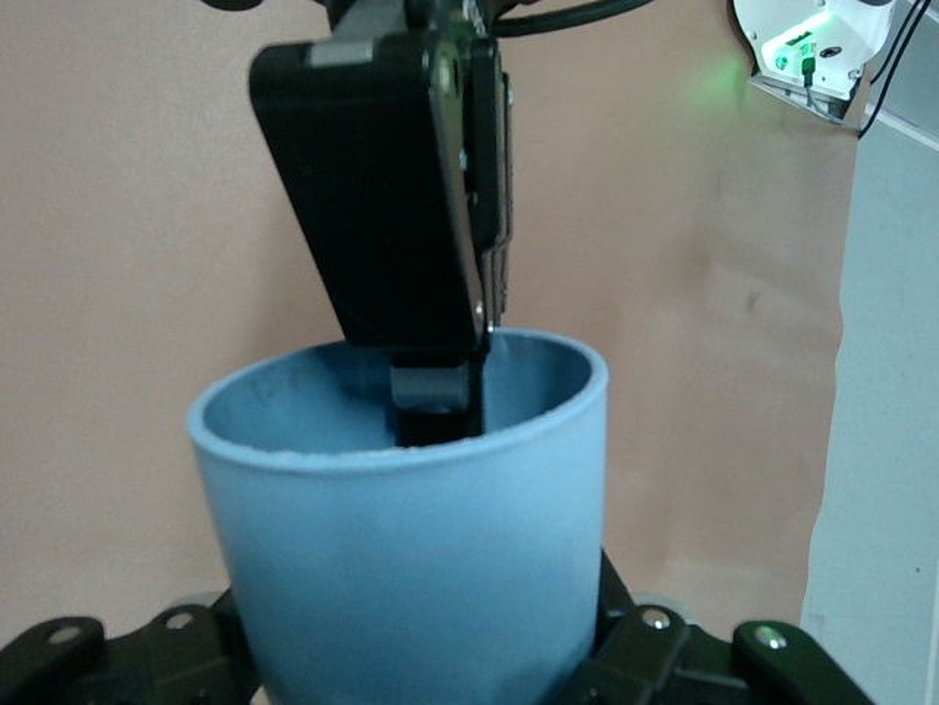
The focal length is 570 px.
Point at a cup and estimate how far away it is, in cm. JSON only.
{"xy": [415, 576], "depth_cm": 8.6}
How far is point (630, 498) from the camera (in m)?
0.612
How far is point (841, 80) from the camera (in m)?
0.754
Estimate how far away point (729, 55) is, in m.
0.698
